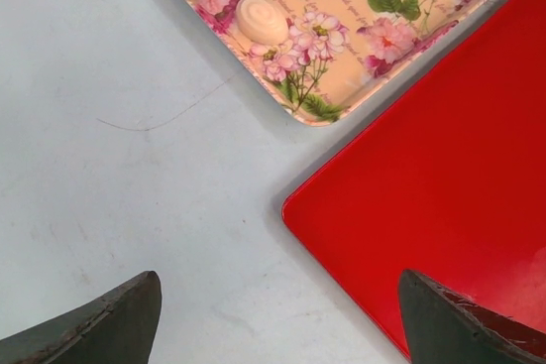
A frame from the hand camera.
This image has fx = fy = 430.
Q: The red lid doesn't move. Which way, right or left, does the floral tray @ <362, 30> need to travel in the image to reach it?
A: right
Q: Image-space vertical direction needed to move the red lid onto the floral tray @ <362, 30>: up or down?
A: up
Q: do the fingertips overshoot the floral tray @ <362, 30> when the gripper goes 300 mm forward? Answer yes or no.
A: Yes
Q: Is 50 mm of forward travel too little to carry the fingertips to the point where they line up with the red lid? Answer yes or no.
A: Yes
